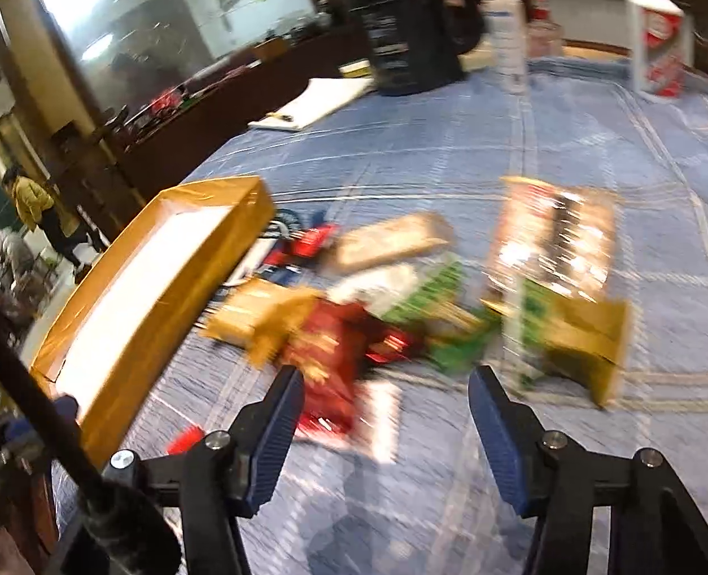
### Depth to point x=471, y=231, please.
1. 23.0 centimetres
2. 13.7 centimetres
1

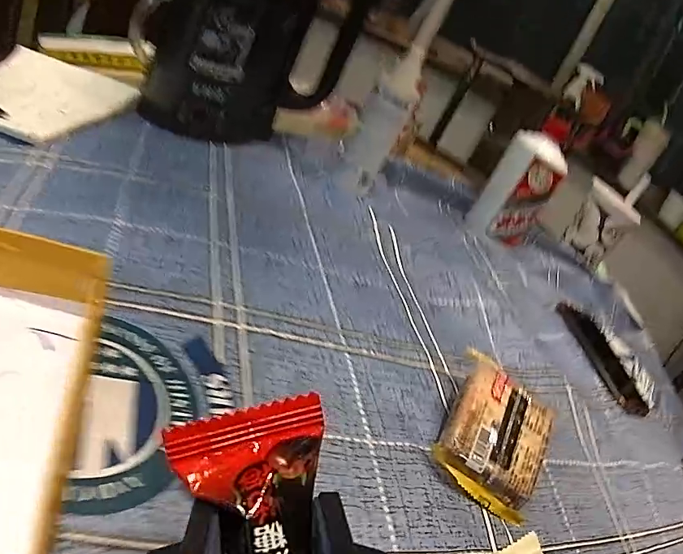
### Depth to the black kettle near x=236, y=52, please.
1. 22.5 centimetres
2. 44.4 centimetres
2

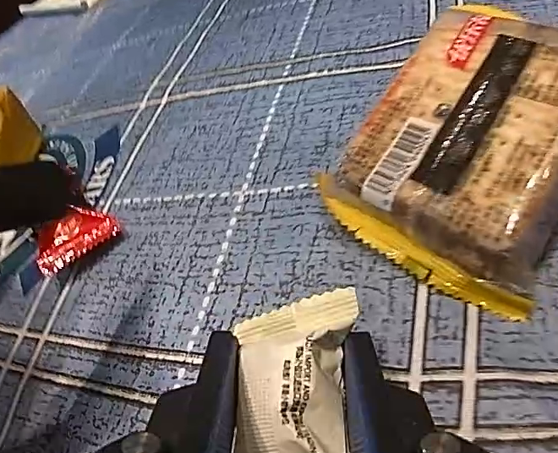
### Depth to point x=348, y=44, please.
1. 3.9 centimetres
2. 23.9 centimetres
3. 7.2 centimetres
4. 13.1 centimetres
2

